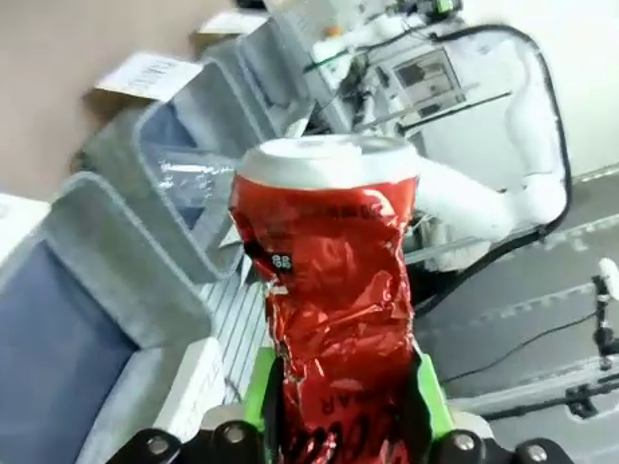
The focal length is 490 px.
line length the crushed red can at (335, 335) to the point at (567, 24) - 3724 millimetres
viewer distance to the point at (338, 337) - 131 millimetres
the crushed red can at (335, 335) depth value - 131 millimetres
the point at (109, 111) z distance from camera - 606 millimetres
the point at (129, 258) z-depth - 495 millimetres
nearer item, the point at (74, 345) vs the point at (377, 114) - the point at (74, 345)
camera depth of the point at (48, 132) - 505 millimetres
